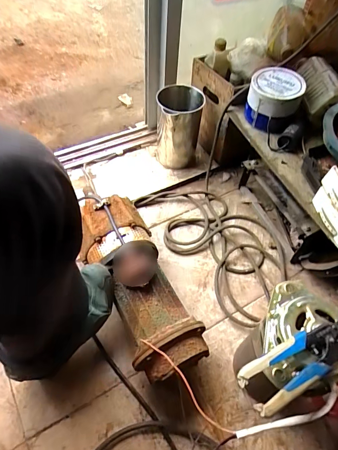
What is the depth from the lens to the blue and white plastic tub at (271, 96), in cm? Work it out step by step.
Edges: (274, 66), (274, 133)
Actual span parallel to the image plane ≈ 15.9 cm
Apparent span = 133 − 66 = 67 px
Focal length ≈ 310 px
Depth = focal length × actual span ÷ apparent span = 310 × 15.9 ÷ 67 = 73.6 cm
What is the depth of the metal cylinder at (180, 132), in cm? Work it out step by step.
Edges: (180, 84), (180, 169)
Actual span parallel to the image plane ≈ 24.4 cm
Apparent span = 169 − 84 = 85 px
Depth = focal length × actual span ÷ apparent span = 310 × 24.4 ÷ 85 = 89.0 cm
